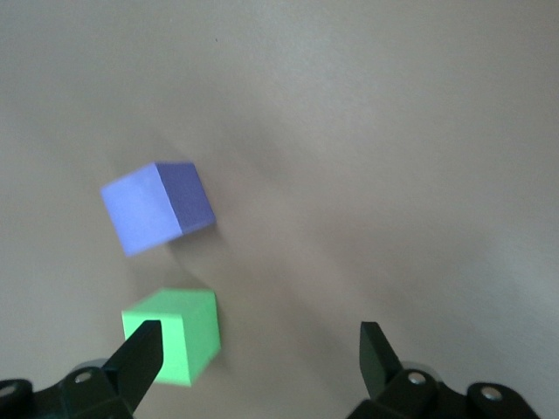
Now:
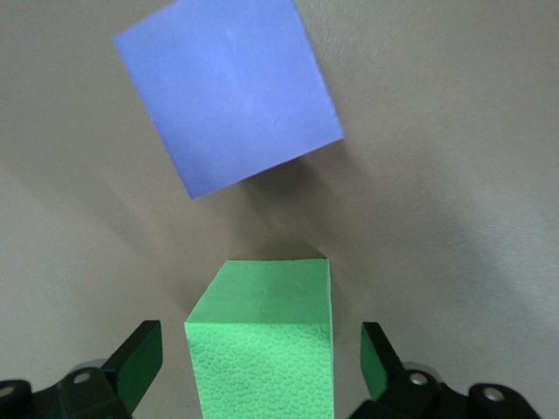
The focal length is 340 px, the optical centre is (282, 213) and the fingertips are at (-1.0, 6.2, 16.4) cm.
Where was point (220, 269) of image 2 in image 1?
[155, 291]
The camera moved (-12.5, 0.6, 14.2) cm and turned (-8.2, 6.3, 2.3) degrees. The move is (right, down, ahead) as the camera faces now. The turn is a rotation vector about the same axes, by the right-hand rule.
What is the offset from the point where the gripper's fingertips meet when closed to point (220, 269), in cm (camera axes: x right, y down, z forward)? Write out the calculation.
Match in image 1: (155, 291)
Lens distortion: small
With the camera's turn undone = (155, 291) rotated by (8.2, -6.3, -2.3) degrees = (116, 249)
Disparity in x = 116 - 220 = -104 px
Pixels from centre = 116 - 282 = -166 px
Depth = (focal length * move right - pixels from centre * move ahead) / disparity = (340 * (-12.5) - (-166) * 14.2) / (-104) = (-4250 - (-2357.2)) / (-104) = -1892.8 / (-104) = 18.2 cm
Right of the camera = (x - centre x) * depth / focal length = (220 - 282) * 18.2 / 340 = -3.3 cm
Down from the camera = (y - centre y) * depth / focal length = (269 - 213) * 18.2 / 340 = 3.0 cm
From the fingertips = (right, down, depth) - fingertips = (-3.3, 3.0, 18.2) - (-1.0, 6.2, 16.4) = (-2.3, -3.2, 1.8) cm
Between the fingers? no
